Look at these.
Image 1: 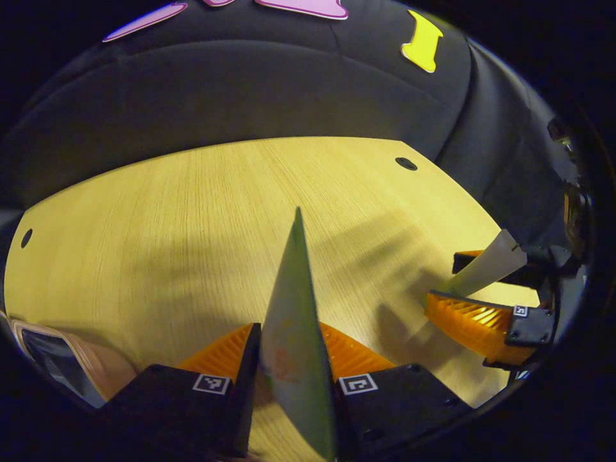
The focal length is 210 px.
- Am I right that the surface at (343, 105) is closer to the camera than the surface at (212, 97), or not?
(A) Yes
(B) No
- B
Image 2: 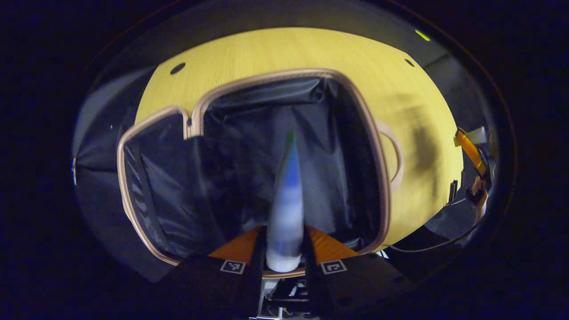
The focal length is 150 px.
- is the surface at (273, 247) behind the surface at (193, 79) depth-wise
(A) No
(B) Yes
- A
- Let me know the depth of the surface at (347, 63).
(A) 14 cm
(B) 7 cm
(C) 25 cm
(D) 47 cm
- C
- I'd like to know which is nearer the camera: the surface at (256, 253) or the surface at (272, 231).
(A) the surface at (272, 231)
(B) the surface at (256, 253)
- B
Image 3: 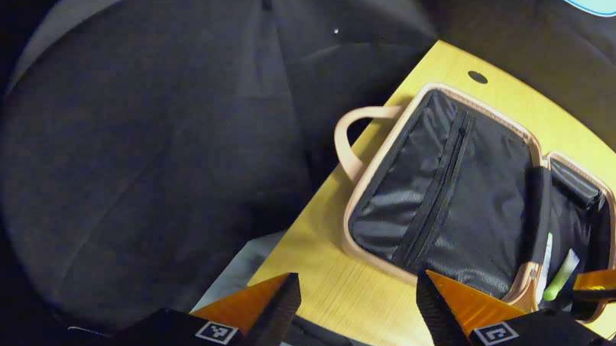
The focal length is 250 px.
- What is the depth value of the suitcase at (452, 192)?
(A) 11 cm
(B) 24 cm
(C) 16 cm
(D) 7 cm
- B
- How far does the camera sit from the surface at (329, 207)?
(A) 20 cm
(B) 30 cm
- B
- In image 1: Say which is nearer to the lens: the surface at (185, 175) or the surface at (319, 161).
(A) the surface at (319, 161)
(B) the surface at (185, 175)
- B
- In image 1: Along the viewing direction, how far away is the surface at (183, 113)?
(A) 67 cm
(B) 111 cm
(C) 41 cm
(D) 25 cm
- D
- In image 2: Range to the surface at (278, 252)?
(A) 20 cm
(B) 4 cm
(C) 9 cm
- C
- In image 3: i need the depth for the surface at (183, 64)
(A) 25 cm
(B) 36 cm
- B
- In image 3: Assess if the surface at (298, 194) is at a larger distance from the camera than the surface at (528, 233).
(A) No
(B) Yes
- B
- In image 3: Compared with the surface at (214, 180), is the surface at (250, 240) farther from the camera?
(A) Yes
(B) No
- A
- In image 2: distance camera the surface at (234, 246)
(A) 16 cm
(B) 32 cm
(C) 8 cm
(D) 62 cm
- C
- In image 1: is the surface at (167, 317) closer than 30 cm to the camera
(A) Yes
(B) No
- A
